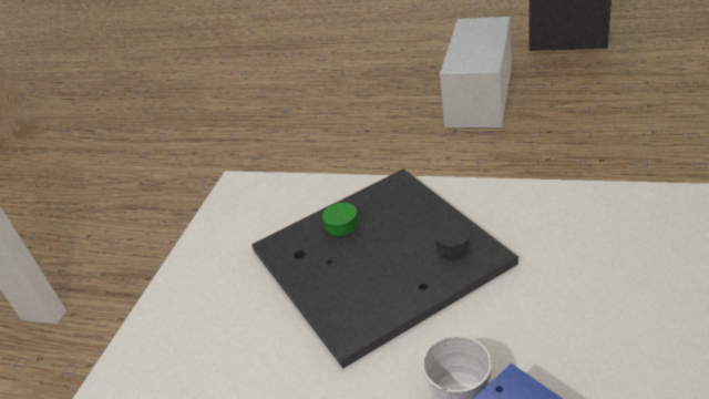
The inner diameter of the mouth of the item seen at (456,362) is 5.5 cm.
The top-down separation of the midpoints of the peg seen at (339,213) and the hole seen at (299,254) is 6.5 cm.
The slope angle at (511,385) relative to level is 0 deg.
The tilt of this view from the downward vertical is 53 deg.
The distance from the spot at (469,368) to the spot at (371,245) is 19.6 cm.
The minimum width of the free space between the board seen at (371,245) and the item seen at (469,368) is 6.3 cm.
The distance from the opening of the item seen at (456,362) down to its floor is 4.0 cm.
